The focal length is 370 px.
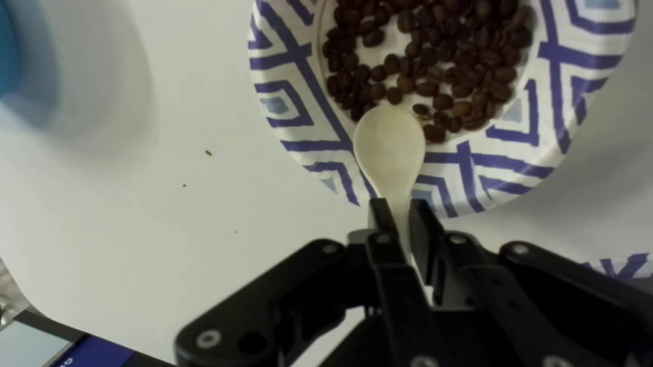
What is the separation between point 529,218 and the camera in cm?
20.2

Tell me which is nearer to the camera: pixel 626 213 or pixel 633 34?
pixel 633 34

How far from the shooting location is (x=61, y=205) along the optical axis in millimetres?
365

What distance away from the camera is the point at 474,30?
163mm

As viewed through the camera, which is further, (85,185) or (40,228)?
(40,228)

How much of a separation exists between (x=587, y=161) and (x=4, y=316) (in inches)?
134.38

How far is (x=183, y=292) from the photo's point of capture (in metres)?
0.359

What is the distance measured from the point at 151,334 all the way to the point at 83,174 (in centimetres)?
20.5

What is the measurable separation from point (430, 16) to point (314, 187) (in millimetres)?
121

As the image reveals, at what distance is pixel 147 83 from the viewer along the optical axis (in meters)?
0.253

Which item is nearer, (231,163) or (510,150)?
(510,150)

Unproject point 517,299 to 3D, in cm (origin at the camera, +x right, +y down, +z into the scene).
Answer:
(4.5, 2.8, 9.0)

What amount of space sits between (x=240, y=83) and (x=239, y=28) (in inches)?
1.24

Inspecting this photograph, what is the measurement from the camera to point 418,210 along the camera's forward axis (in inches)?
6.08

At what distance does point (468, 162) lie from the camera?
0.175m

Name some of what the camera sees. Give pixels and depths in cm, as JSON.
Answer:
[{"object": "small patterned bowl", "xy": [586, 61], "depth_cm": 13.4}, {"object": "pale cream spoon", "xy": [390, 140], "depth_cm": 18.4}]

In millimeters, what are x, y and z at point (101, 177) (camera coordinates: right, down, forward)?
(-195, -7, 321)

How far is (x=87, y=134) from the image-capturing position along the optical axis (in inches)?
11.81
